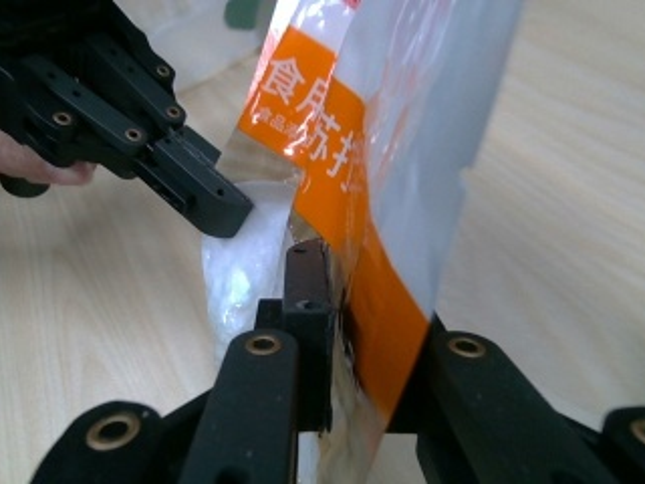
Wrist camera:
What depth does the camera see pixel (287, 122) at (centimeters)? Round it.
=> Its depth is about 14 centimeters.
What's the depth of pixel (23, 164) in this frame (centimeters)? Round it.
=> About 18 centimeters.
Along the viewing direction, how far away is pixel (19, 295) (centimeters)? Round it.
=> Depth: 24 centimeters.
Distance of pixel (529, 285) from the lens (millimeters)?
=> Roughly 199 millimeters.
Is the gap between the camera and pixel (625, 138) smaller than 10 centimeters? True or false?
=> False.
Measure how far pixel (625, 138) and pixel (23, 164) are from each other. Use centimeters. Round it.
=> About 30 centimeters.
